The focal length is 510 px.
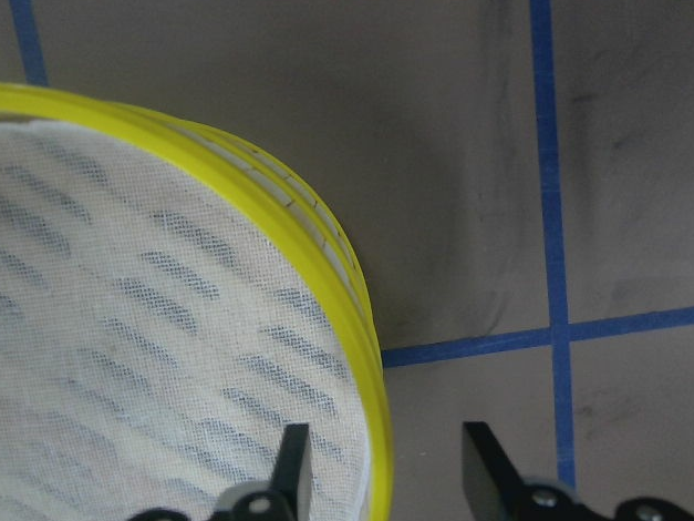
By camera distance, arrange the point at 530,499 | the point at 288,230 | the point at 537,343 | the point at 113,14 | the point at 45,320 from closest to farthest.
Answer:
the point at 530,499 → the point at 288,230 → the point at 45,320 → the point at 113,14 → the point at 537,343

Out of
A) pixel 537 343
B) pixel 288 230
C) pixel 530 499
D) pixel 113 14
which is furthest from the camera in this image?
pixel 537 343

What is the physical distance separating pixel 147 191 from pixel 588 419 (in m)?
0.254

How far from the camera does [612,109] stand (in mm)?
250

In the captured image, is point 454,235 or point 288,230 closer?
point 288,230

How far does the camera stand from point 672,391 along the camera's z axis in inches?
11.02

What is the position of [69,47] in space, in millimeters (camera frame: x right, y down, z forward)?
(-130, -100, 238)

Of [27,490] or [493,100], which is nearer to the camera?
[27,490]

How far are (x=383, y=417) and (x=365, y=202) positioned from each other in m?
0.132

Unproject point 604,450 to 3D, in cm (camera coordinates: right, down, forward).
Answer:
(14.5, 10.7, 28.6)

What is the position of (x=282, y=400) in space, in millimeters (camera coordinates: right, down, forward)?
(-23, 50, 182)

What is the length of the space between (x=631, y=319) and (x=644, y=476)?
95 mm

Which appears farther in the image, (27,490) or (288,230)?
(27,490)

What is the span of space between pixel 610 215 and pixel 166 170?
21.5 centimetres

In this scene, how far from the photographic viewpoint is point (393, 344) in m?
0.270

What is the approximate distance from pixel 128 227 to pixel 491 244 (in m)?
0.173

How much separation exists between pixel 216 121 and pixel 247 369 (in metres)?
0.128

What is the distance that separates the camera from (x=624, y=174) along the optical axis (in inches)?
10.10

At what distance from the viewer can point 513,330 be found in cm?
27.1

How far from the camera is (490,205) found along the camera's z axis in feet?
0.845

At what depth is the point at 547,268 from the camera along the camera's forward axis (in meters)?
0.265

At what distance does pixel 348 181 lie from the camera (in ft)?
0.831

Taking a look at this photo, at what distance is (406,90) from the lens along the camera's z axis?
246 mm
